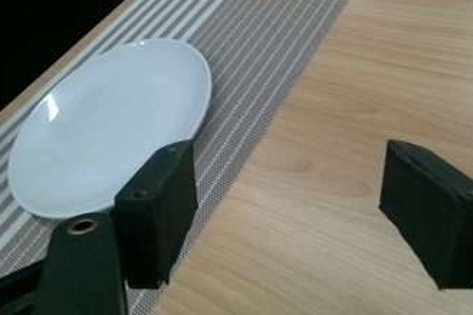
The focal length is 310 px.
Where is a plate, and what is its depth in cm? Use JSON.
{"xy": [128, 104], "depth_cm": 31.2}
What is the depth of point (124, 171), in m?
0.261
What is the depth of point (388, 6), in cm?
29.4
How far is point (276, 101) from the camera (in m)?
0.263
